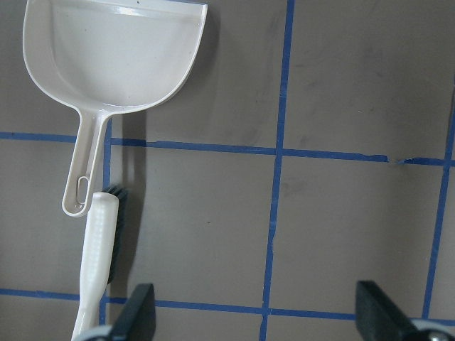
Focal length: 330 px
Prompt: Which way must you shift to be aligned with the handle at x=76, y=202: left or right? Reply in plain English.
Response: To center on the handle at x=76, y=202, the arm must translate left.

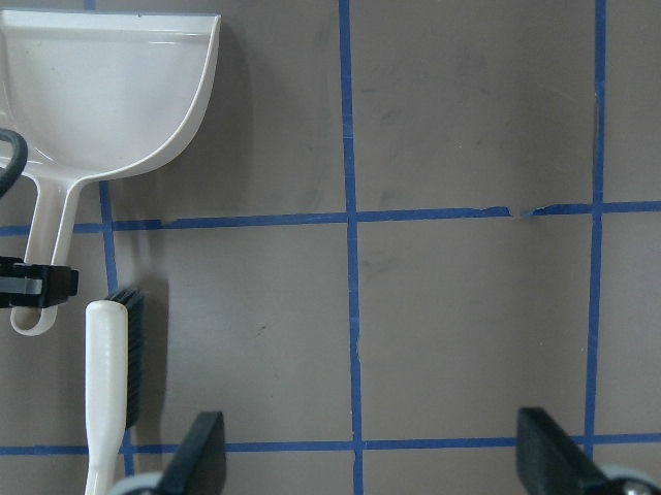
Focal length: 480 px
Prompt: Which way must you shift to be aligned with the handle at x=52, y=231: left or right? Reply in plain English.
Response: To center on the handle at x=52, y=231, the arm must translate left.

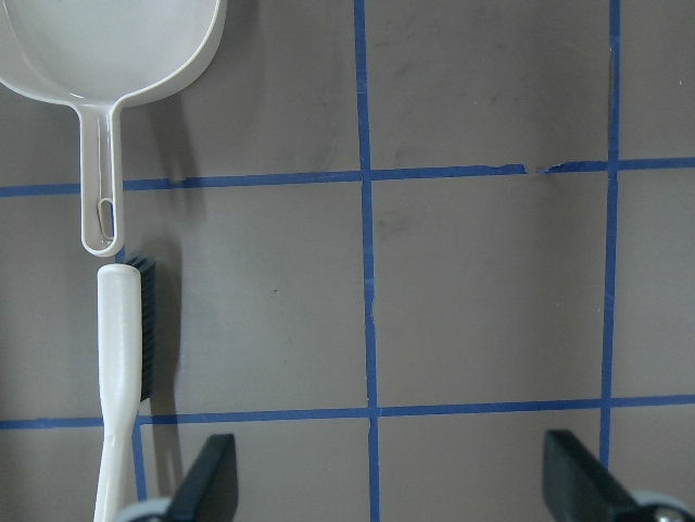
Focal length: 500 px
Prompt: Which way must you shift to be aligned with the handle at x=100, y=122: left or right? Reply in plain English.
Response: To center on the handle at x=100, y=122, the arm must translate left.

